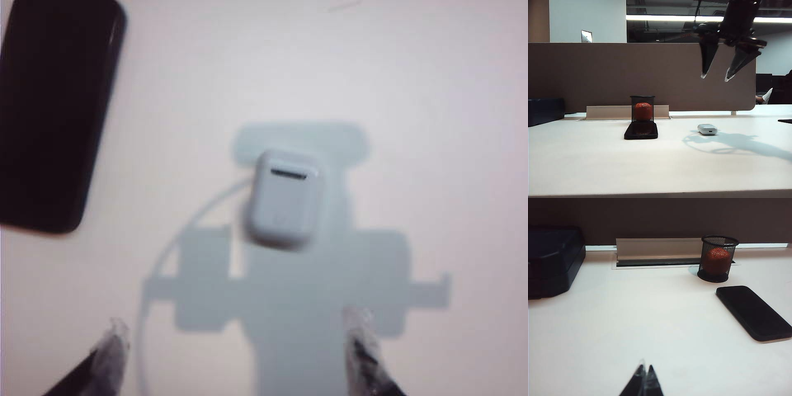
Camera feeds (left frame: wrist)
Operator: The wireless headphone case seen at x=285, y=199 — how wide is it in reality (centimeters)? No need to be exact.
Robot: 4 centimeters
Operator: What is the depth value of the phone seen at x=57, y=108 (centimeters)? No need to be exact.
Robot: 26 centimeters
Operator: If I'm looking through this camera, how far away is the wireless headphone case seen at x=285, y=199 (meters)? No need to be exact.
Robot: 0.23 meters
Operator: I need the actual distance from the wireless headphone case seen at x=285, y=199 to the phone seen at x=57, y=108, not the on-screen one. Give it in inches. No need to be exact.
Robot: 7 inches
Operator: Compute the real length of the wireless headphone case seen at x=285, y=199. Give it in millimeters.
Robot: 63 millimeters
